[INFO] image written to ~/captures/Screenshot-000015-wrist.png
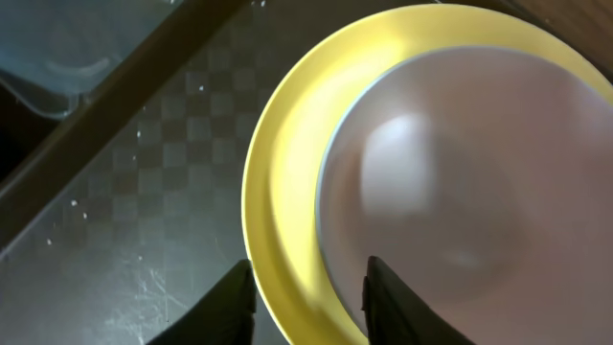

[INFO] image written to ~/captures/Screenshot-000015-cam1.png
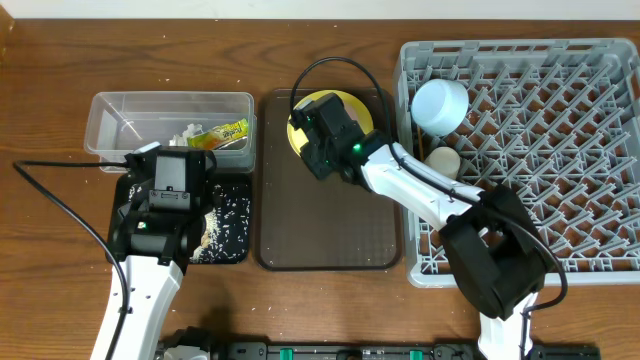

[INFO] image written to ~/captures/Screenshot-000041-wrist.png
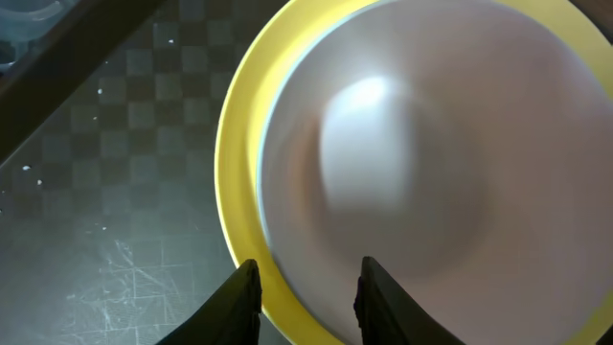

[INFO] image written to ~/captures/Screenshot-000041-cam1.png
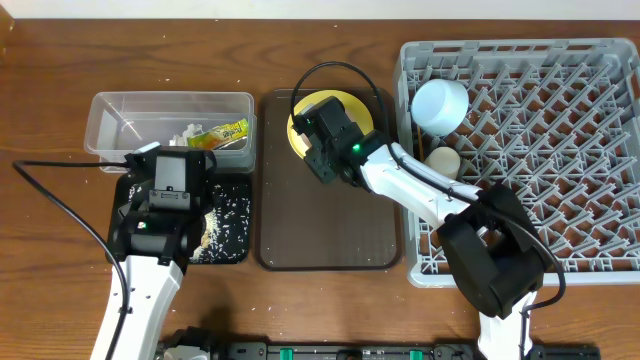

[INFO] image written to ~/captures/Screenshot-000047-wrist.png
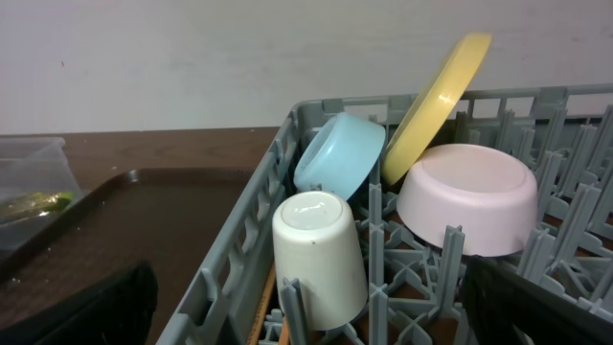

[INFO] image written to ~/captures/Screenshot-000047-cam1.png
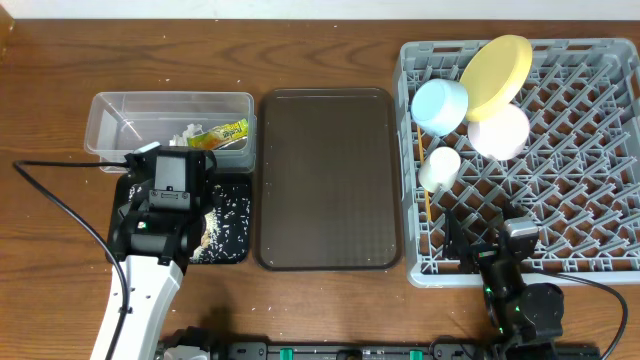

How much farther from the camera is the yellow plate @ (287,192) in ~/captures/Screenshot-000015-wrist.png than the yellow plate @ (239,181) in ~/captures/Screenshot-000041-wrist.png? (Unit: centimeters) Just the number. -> 2.3
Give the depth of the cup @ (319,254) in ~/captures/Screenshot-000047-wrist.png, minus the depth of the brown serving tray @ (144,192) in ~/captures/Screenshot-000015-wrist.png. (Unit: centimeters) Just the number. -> 4.8
